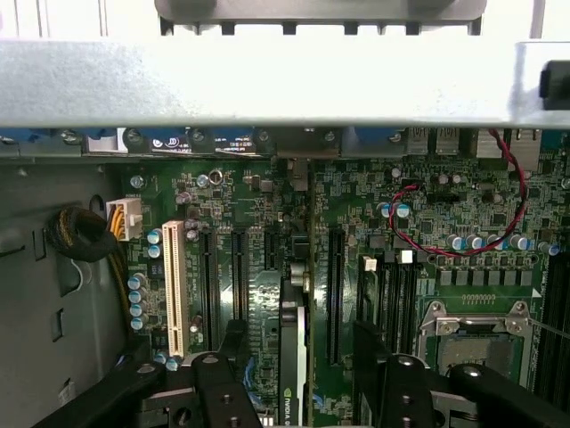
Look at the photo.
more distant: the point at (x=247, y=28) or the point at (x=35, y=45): The point at (x=247, y=28)
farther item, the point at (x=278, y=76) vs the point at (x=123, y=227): The point at (x=123, y=227)
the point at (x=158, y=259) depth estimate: 8.8 inches
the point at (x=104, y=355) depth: 8.4 inches
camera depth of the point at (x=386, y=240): 8.8 inches
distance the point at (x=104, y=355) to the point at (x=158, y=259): 2.6 inches
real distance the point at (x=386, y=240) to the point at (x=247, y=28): 6.4 inches
